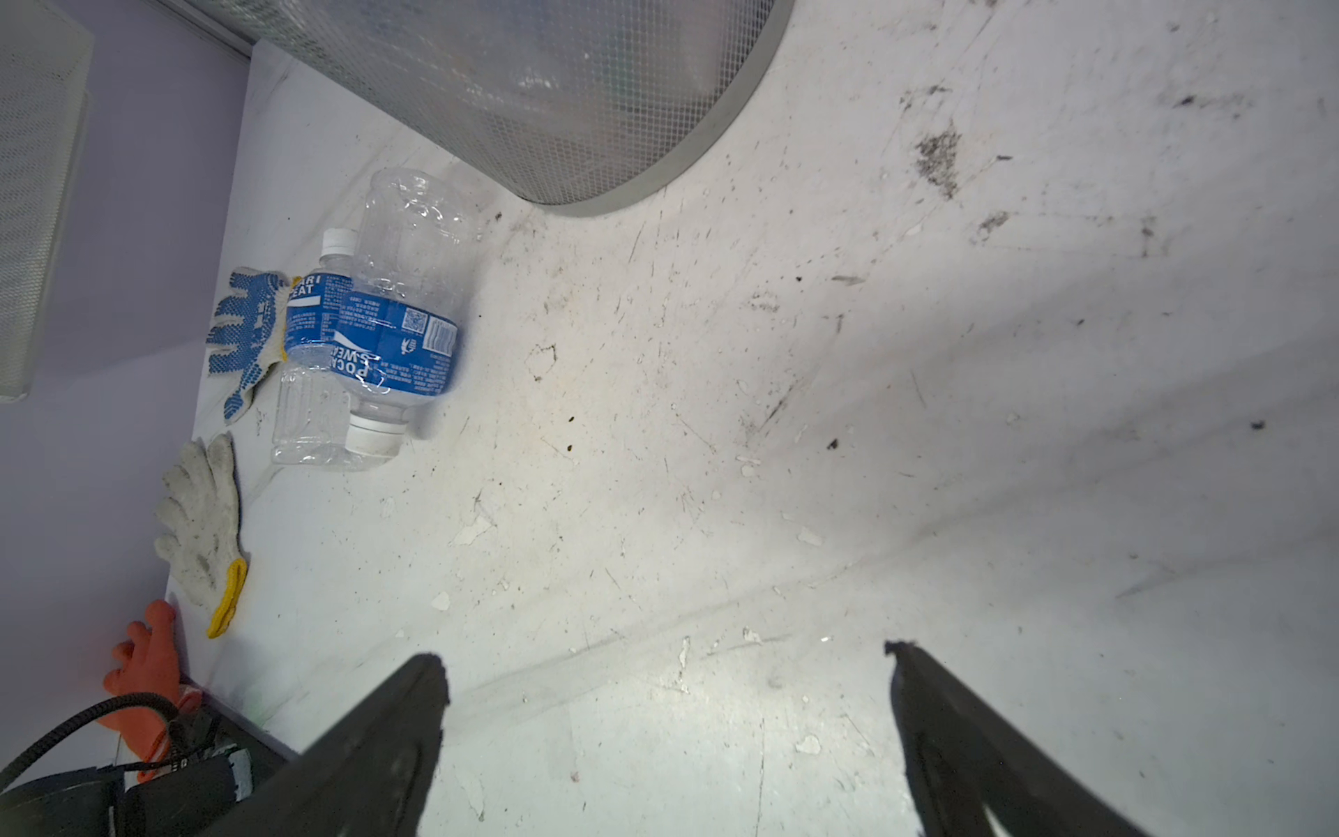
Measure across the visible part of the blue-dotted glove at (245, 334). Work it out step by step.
Real size ≈ 14.8 cm
Edges: (237, 418), (251, 273)
Size in pixels = √((251 − 237)² + (418 − 273)²) = 146 px
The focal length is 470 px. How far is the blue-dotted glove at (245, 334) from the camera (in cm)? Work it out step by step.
Distance from the camera = focal length × real size / size in pixels = 470 × 14.8 / 146 = 47.6 cm
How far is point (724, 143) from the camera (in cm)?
23.8
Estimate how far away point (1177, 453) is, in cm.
14.3
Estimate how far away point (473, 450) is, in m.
0.300
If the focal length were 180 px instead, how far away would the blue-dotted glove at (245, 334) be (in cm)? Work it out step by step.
Distance from the camera = focal length × real size / size in pixels = 180 × 14.8 / 146 = 18.2 cm
